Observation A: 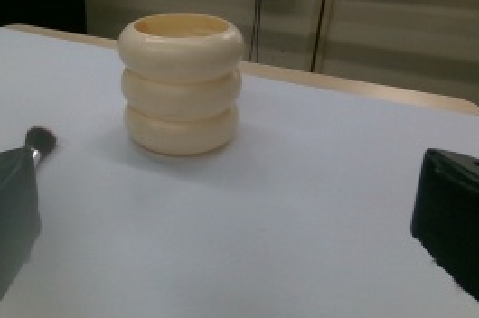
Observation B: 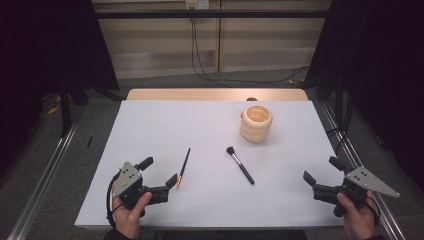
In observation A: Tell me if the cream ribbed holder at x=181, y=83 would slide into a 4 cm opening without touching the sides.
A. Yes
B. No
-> B.
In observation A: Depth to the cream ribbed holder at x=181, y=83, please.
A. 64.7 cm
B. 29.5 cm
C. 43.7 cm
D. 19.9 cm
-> B.
